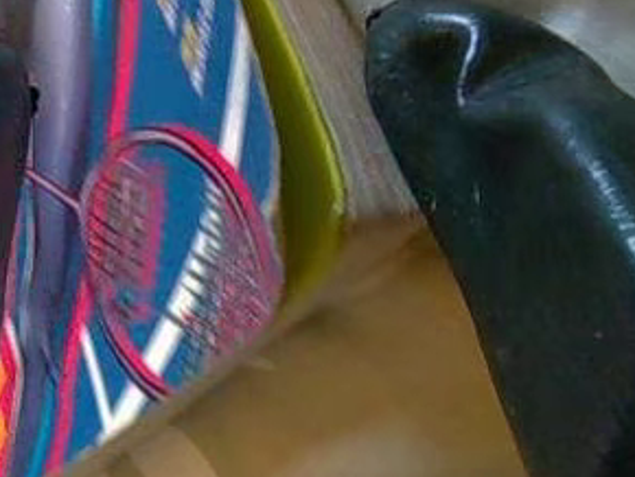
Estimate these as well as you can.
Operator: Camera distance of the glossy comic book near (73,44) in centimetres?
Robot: 13.2 cm
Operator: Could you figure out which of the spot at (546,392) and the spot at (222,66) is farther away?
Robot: The spot at (222,66)
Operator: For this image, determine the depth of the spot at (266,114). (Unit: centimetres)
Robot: 9.9 cm
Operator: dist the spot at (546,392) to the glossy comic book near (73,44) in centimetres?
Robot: 9.2 cm
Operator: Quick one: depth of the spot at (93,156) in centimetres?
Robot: 13.2 cm
